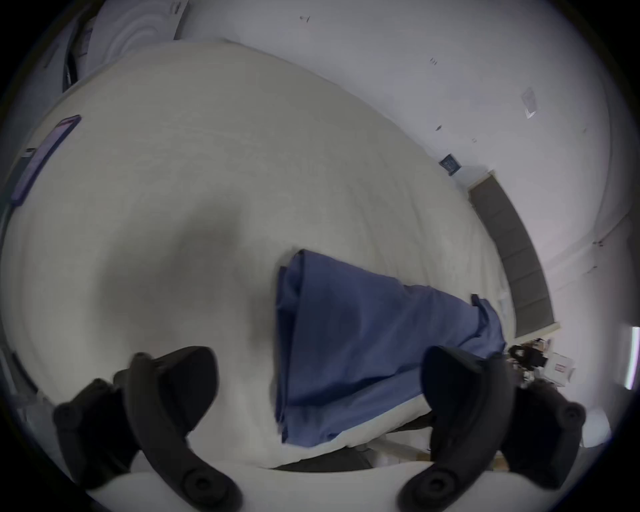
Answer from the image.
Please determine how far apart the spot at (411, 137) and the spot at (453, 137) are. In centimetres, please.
29.6
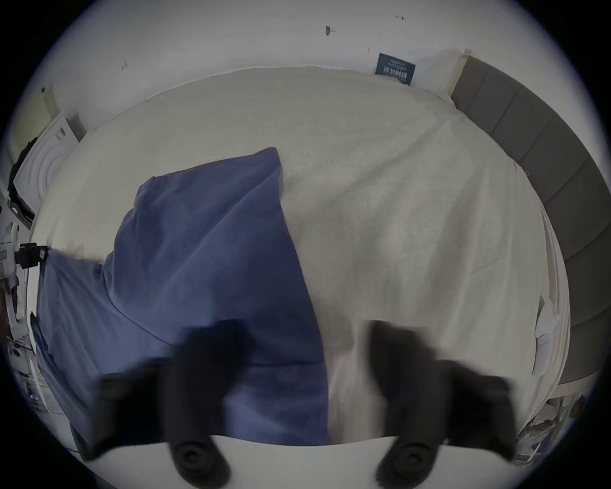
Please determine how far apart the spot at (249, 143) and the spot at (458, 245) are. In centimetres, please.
23.6
